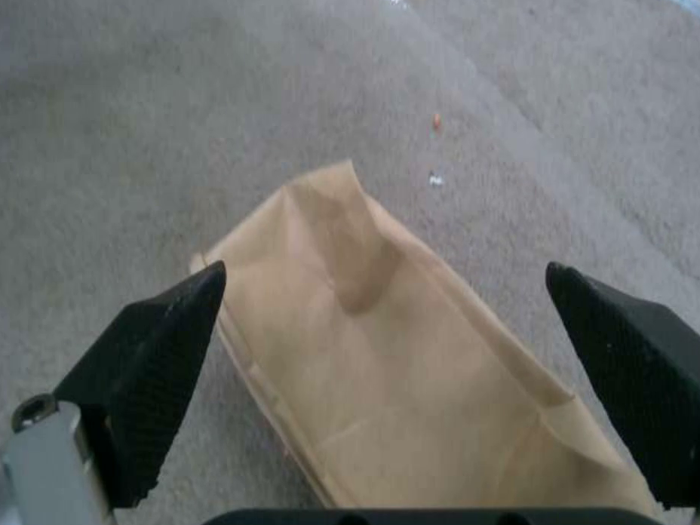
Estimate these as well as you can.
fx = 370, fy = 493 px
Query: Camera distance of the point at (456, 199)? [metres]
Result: 0.288 metres
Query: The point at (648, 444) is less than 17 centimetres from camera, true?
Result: yep
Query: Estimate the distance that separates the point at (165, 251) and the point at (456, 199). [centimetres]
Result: 21.0 centimetres
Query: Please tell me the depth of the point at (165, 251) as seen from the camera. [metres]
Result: 0.234 metres
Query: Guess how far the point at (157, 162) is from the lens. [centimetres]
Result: 26.2 centimetres
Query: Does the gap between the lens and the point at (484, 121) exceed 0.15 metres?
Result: yep
